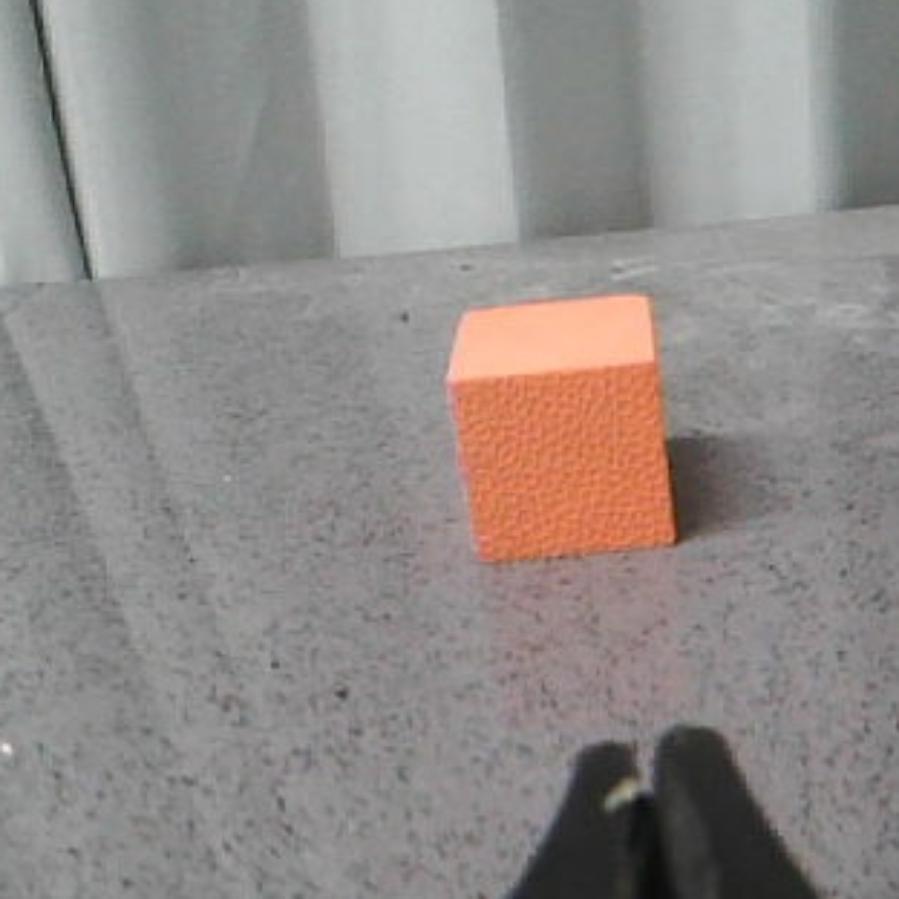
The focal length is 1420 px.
Looking at the picture, what's the actual width of the orange cube?
[A] 4.8 inches
[B] 3.3 inches
[C] 2.3 inches
[D] 1.6 inches
Answer: C
What is the depth value of the orange cube?
[A] 15.6 inches
[B] 22.9 inches
[C] 10.6 inches
[D] 33.6 inches
Answer: A
